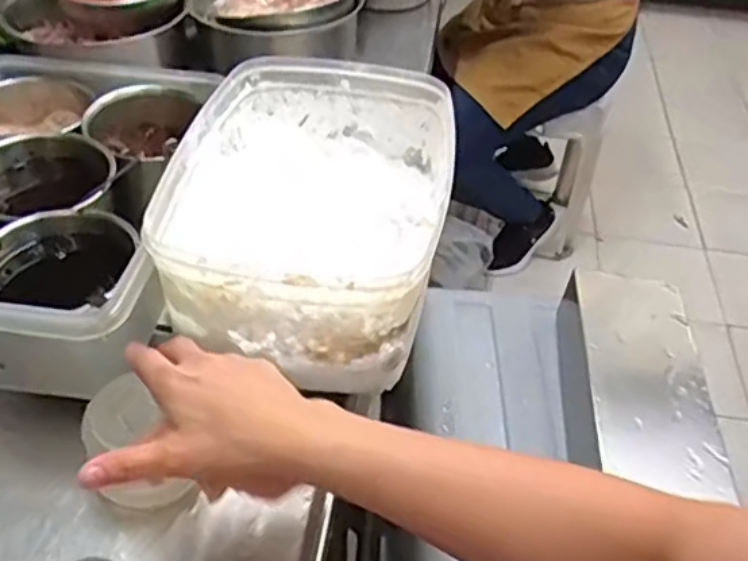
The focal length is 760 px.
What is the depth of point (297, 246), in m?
0.570
